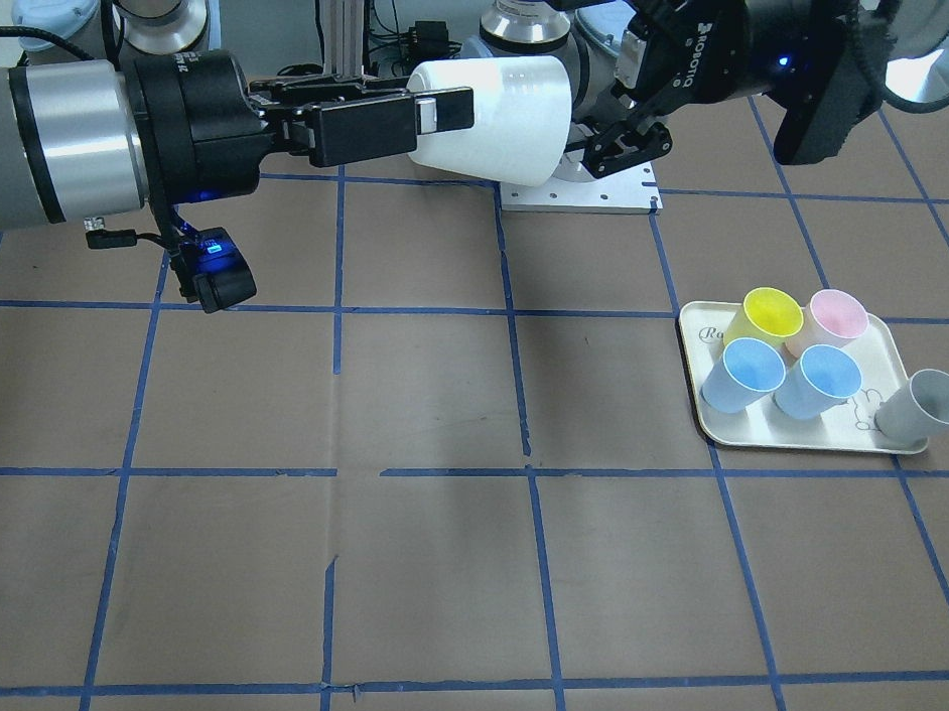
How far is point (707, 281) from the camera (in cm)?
102.8
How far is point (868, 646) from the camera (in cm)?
77.7
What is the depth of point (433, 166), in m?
0.422
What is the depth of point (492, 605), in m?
0.783
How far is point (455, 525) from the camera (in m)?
0.828
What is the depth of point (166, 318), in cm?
94.6
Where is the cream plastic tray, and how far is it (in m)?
(853, 426), 0.911 m
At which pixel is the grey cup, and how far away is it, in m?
(931, 400), 0.883 m
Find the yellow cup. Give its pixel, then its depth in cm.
(766, 312), 94.2 cm
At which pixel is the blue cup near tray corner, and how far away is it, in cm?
(747, 369), 90.6 cm
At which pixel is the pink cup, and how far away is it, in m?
(833, 317), 0.943 m
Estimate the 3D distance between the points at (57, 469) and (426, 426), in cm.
44.7
